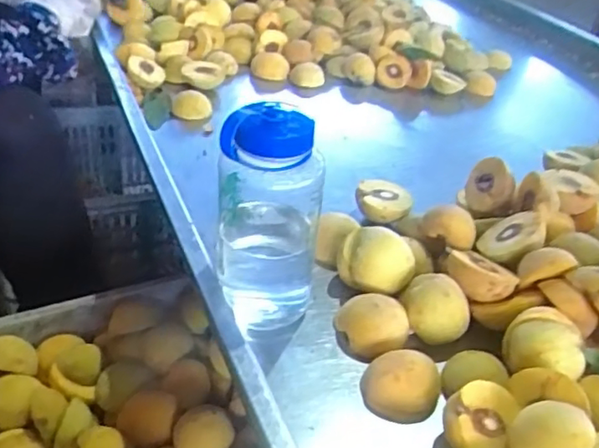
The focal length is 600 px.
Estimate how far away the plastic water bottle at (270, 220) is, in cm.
55.5
